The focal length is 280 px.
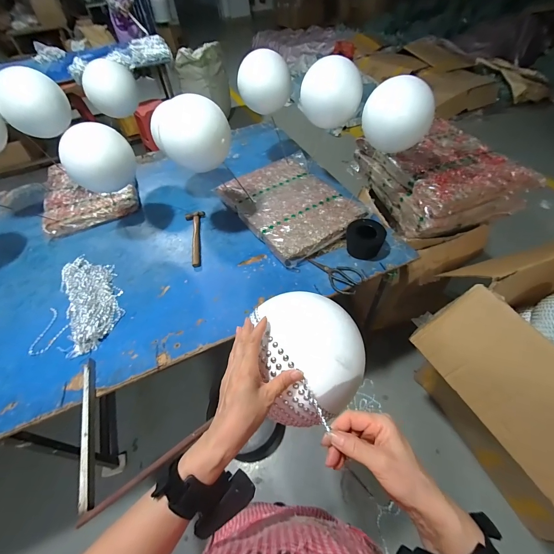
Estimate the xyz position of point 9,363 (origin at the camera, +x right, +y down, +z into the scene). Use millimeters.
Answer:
(-731, 238, 766)

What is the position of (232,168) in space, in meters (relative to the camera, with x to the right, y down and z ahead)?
(-0.208, -0.511, 1.323)

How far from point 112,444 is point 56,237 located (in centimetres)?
90.2

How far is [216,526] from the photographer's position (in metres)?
0.302

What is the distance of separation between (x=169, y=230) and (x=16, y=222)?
0.787 m

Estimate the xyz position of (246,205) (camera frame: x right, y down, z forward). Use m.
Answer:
(-0.115, -0.267, 1.049)

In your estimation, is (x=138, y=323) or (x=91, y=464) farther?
(x=138, y=323)

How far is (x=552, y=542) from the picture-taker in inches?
39.25

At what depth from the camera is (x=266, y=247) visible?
0.952 meters

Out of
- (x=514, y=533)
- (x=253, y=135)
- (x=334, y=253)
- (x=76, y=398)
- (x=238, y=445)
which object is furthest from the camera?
(x=253, y=135)

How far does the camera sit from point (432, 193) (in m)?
0.888

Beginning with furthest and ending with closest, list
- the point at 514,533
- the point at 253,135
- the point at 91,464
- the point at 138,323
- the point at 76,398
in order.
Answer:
the point at 253,135 > the point at 514,533 > the point at 138,323 > the point at 76,398 > the point at 91,464

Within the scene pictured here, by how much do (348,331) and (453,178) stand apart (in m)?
0.823

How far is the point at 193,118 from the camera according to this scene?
0.728 m

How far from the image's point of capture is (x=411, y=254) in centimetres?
89.7

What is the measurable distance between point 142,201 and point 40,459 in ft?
4.599

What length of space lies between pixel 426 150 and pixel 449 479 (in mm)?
1301

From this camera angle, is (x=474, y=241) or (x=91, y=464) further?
(x=474, y=241)

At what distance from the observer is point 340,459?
303mm

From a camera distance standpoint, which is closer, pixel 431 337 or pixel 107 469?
pixel 431 337

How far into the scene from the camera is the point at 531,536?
3.332 feet

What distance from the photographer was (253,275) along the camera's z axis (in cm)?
89.2

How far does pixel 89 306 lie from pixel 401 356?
1324 mm
